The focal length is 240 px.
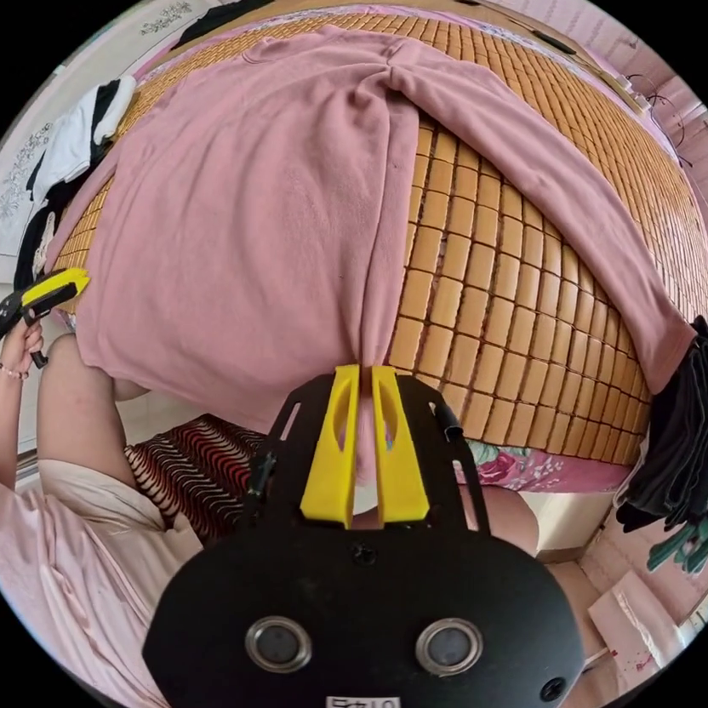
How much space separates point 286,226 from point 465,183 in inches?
6.86

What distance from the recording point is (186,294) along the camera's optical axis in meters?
0.21

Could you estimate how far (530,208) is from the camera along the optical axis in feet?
0.57

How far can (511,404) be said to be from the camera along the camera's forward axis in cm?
18.2

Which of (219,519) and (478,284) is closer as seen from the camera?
(478,284)

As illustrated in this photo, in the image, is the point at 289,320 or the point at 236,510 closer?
the point at 289,320

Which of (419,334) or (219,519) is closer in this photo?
(419,334)

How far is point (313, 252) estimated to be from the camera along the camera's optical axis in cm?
19.0

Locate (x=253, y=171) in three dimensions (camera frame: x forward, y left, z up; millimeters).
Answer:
(190, 103, 184)

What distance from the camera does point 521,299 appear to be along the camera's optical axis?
0.593ft

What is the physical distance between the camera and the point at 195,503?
0.28m

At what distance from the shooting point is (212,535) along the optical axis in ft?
0.80

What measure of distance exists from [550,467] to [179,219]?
49.0cm

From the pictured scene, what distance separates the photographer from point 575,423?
172mm

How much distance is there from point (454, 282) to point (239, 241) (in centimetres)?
19.9

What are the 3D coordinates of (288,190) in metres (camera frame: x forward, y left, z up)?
(0.190, 0.062, 0.153)

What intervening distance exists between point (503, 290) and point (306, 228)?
180 mm

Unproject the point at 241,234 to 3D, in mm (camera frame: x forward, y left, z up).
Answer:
(199, 108, 114)

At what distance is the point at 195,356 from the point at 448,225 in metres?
0.27

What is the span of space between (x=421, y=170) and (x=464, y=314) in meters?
0.15

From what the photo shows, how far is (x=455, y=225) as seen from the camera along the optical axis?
0.18 metres
